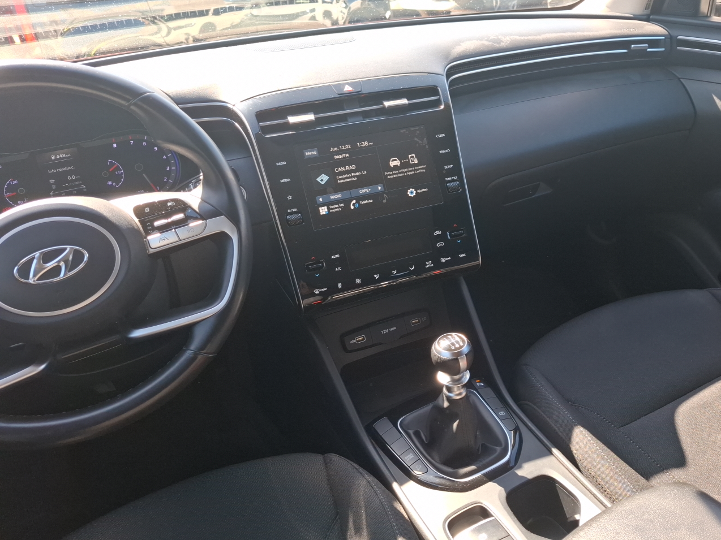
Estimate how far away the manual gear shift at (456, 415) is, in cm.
58.5
